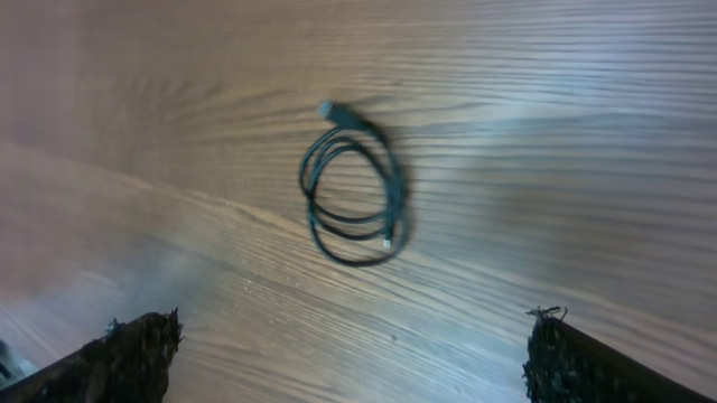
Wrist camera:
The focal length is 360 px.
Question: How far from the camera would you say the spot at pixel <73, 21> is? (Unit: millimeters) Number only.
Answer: 478

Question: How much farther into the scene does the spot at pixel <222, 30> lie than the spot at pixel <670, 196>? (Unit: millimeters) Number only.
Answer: 145

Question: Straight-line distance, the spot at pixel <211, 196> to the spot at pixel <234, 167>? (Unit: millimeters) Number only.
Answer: 50

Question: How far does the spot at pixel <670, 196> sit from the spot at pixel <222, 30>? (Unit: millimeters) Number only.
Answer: 390

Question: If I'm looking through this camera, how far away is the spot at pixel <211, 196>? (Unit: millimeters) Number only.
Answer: 401

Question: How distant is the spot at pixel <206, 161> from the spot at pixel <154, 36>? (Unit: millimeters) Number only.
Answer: 159

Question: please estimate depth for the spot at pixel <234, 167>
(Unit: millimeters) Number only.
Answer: 378

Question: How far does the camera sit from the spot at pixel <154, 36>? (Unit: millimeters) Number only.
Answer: 408

